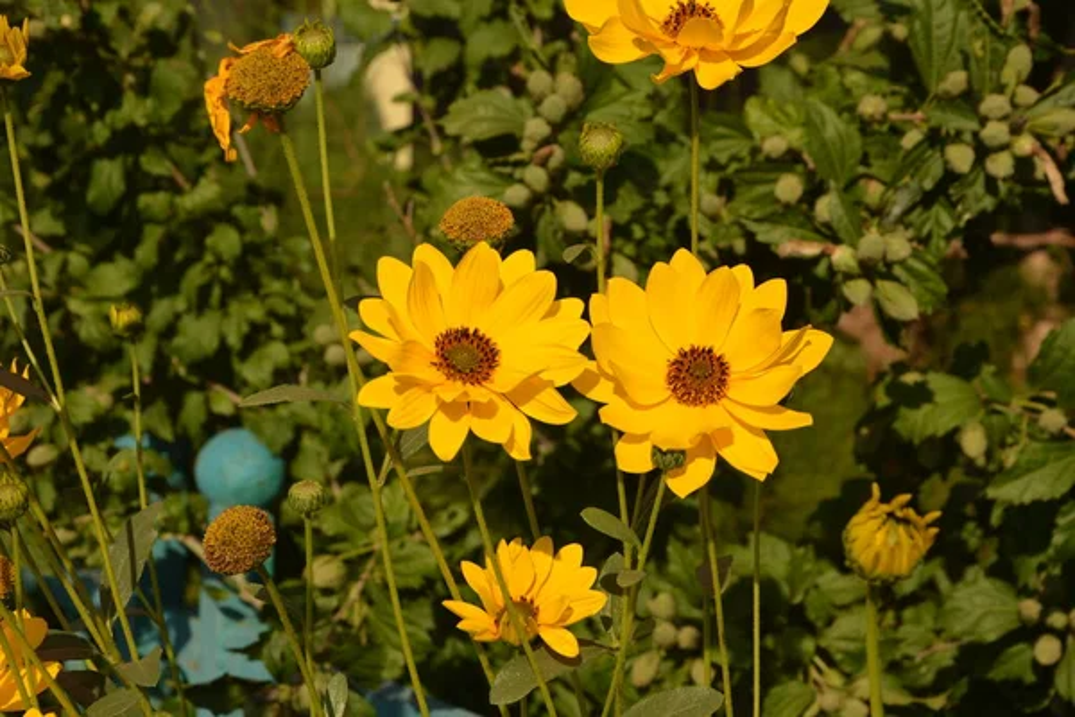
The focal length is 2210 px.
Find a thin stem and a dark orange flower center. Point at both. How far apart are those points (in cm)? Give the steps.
Thin stem: pixel (694, 164), depth ≈ 64.8 cm
Dark orange flower center: pixel (697, 377), depth ≈ 63.5 cm
Difference in the image plane ≈ 6.2 cm
Depth difference = 64.8 − 63.5 = 1.3 cm
Distance = √(difference in the image plane² + depth difference²) = √(6.2² + 1.3²) = 6.3 cm
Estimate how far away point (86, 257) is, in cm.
114.6
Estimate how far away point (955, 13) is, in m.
0.96
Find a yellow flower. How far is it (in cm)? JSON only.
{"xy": [697, 368], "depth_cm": 63.9}
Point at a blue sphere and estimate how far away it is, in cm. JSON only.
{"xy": [237, 470], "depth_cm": 111.4}
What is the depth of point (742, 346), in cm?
63.1
